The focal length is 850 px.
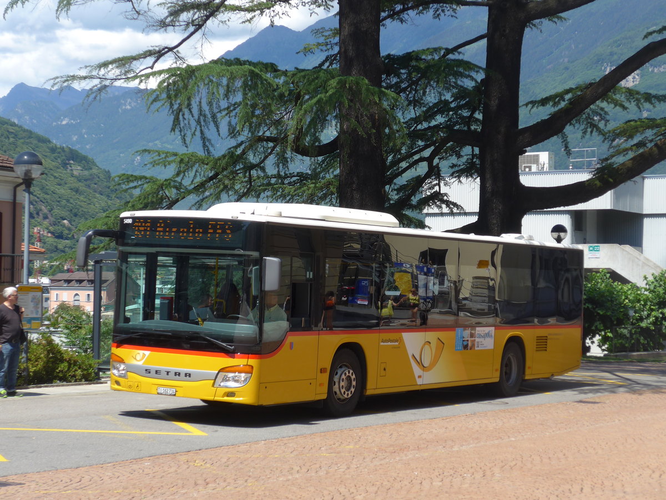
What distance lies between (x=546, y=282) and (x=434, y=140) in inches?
249

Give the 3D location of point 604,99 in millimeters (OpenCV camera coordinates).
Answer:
(7212, -3994, 22562)

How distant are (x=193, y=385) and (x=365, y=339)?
280 centimetres

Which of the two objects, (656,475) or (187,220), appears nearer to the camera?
(656,475)

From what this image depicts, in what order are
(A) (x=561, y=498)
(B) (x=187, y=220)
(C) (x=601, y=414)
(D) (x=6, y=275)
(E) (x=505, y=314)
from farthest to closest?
(D) (x=6, y=275) → (E) (x=505, y=314) → (C) (x=601, y=414) → (B) (x=187, y=220) → (A) (x=561, y=498)

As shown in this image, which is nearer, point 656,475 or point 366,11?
point 656,475

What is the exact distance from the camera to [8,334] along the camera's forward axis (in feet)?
42.3

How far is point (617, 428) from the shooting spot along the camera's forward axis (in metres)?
11.5

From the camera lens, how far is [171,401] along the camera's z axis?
1345cm

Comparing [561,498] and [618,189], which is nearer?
[561,498]

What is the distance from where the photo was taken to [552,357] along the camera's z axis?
1717 cm

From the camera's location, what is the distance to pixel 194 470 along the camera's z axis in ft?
26.0

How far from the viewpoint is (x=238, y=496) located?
6863mm

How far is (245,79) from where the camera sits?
58.9ft

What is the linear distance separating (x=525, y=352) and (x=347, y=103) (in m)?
5.91

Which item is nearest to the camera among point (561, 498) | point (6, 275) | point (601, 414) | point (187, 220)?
point (561, 498)

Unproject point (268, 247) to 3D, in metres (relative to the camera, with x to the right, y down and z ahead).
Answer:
(-0.82, -0.03, 10.81)

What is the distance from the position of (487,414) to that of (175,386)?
16.2 ft

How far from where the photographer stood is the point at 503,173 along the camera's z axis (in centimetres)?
2270

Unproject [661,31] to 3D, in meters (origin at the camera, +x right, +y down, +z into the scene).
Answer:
(8.22, -5.46, 21.20)

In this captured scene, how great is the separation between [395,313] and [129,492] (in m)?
6.64

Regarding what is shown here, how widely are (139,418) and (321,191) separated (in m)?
11.0

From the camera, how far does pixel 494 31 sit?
77.8 feet
